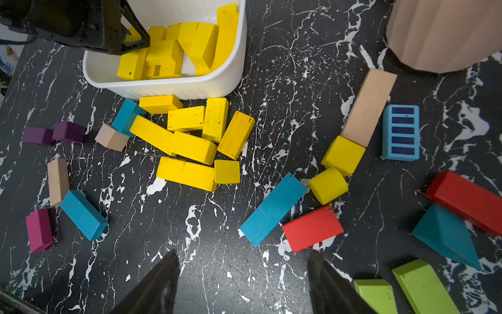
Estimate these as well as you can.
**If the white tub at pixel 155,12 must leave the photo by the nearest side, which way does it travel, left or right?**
Left.

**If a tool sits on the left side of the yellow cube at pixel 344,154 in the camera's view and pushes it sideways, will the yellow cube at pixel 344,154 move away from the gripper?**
Yes.

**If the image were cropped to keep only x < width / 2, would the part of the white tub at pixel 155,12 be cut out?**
No.

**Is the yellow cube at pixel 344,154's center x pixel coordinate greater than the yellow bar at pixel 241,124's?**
Yes.

